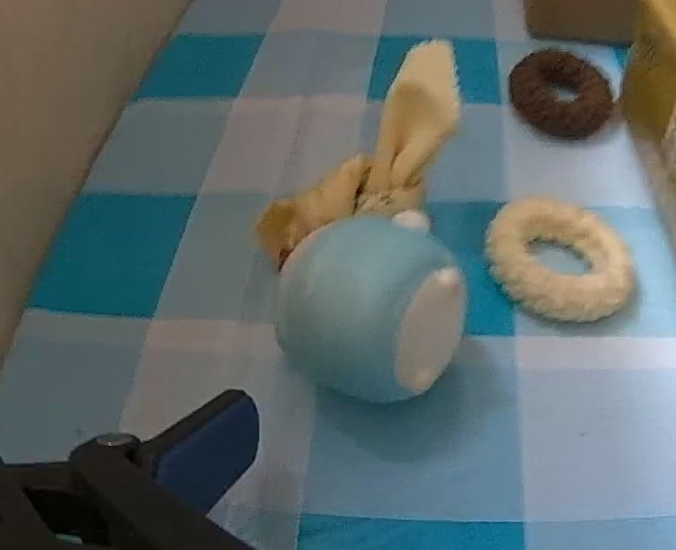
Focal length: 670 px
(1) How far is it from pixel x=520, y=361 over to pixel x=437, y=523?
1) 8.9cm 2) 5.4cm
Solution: 2
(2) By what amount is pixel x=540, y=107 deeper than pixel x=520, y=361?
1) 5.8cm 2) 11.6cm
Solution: 1
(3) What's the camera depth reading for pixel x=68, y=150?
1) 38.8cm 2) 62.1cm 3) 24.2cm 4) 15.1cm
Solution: 3
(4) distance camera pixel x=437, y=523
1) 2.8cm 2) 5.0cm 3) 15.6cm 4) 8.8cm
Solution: 3
